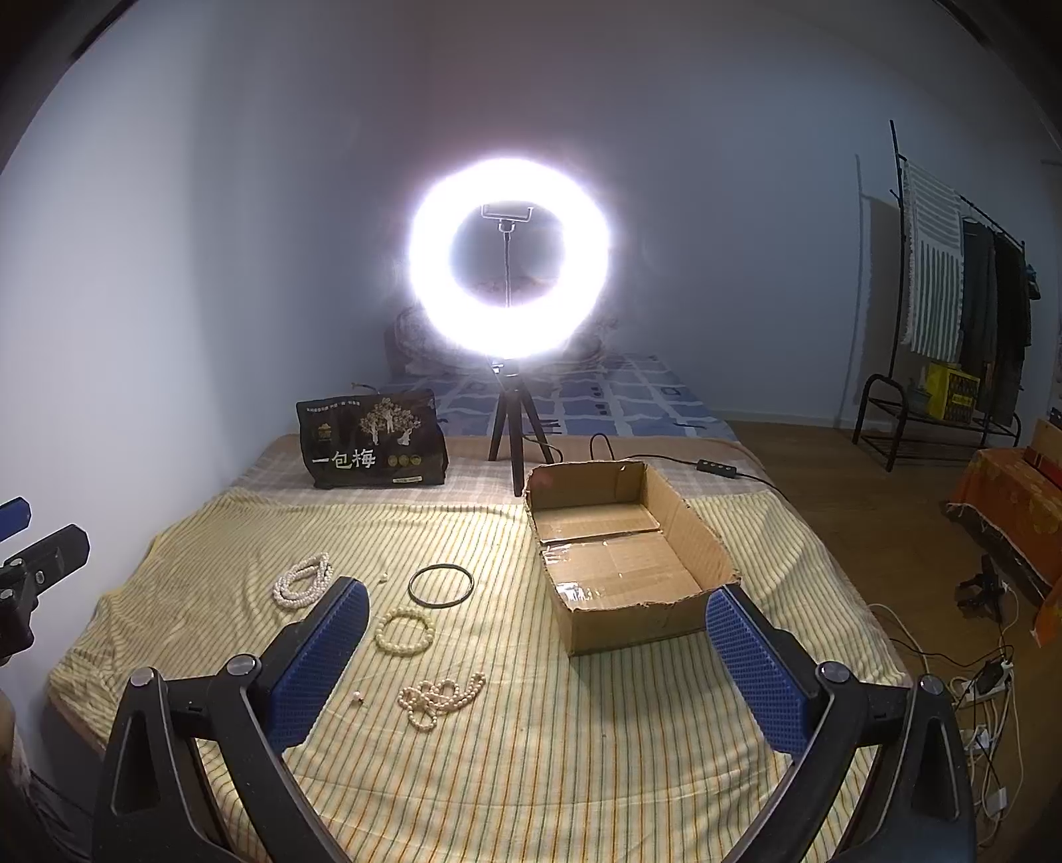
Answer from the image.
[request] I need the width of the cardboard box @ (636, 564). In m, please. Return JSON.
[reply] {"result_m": 0.181}
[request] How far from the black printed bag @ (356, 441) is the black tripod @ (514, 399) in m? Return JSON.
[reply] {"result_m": 0.257}
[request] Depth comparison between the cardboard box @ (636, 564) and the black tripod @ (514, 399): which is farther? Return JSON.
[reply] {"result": "black tripod"}
